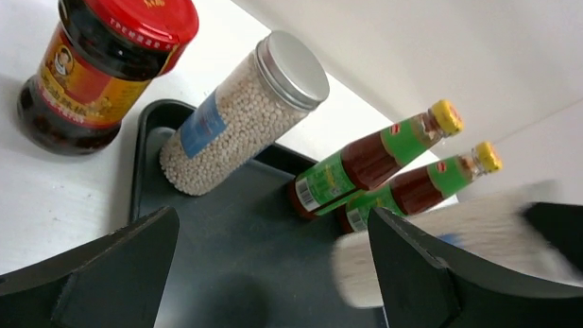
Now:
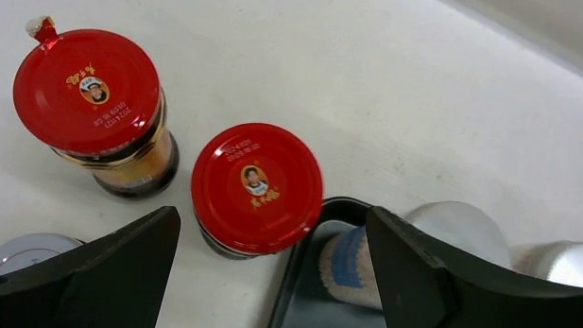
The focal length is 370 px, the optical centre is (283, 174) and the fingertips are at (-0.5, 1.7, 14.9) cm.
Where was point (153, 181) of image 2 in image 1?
out of view
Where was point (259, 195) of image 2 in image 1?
out of view
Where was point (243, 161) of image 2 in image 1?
out of view
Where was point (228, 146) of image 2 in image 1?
out of view
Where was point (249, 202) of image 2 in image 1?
[142, 1]
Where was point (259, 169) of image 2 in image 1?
out of view
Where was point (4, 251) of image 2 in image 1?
out of view
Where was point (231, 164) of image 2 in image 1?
out of view
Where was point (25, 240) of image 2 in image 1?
out of view
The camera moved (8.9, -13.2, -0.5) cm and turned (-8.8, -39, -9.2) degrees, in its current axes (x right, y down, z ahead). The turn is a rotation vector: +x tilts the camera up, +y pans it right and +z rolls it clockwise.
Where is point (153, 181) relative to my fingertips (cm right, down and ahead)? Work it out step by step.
Same point in image 1: out of view, so can't triangulate
Depth by eye ≈ 26.2 cm
Right of the camera = (x - centre x) * depth / focal length = (153 - 283) * 26.2 / 370 = -9.2 cm
Down from the camera = (y - centre y) * depth / focal length = (181 - 174) * 26.2 / 370 = 0.5 cm
From the fingertips = (right, down, depth) - fingertips = (-9.2, 0.5, 26.2) - (-0.5, 1.7, 14.9) = (-8.7, -1.2, 11.3) cm
Between the fingers? no
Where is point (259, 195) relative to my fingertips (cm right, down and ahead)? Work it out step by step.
Same point in image 1: out of view, so can't triangulate
Depth by eye ≈ 17.9 cm
Right of the camera = (x - centre x) * depth / focal length = (259 - 283) * 17.9 / 370 = -1.2 cm
Down from the camera = (y - centre y) * depth / focal length = (195 - 174) * 17.9 / 370 = 1.0 cm
From the fingertips = (right, down, depth) - fingertips = (-1.2, 1.0, 17.9) - (-0.5, 1.7, 14.9) = (-0.7, -0.7, 3.0) cm
Between the fingers? no
